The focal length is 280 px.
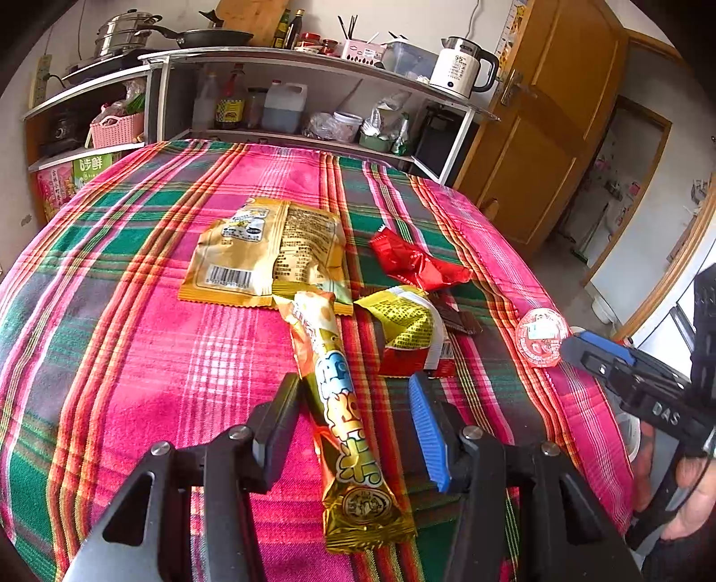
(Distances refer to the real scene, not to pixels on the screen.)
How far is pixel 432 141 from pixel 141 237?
47.31 inches

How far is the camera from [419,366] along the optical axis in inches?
5.74

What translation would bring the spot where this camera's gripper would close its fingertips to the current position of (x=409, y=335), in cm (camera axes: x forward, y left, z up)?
(0.9, -2.9, 2.1)

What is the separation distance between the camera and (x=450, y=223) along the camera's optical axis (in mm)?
322

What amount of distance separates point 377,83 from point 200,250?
4.130ft

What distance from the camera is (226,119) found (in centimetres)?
80.4

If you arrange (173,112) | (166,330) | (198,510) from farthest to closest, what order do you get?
(173,112), (166,330), (198,510)

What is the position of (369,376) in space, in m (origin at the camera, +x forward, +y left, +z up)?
(0.142, -0.008, -0.036)

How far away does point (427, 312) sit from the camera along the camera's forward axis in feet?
0.473

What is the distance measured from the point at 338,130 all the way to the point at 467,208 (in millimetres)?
803

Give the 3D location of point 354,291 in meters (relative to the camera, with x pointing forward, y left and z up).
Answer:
(0.189, 0.000, 0.011)

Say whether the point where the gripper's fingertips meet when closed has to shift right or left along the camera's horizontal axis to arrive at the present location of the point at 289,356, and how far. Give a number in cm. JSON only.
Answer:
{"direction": "left", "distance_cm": 3.3}

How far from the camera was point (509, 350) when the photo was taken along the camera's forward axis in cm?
18.8

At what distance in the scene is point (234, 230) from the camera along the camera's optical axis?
0.168m

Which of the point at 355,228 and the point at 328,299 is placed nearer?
the point at 328,299

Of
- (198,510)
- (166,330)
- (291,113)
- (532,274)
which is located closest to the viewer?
(198,510)

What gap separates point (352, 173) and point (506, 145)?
0.950 meters

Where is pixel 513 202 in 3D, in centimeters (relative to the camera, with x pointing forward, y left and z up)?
(110.1, -76.9, 51.1)

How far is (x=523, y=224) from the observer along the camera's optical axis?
1.221m

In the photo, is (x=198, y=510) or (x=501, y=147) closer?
(x=198, y=510)

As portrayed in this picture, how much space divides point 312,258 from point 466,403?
0.130 meters

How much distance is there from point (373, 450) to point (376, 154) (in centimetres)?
116.8

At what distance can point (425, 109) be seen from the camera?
1024 mm

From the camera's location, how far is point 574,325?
133.1 centimetres

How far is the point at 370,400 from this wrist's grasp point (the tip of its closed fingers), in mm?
14

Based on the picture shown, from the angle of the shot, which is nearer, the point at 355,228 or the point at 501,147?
the point at 355,228

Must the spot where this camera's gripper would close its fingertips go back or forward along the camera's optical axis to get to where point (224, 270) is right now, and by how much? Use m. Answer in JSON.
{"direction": "forward", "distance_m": 0.026}
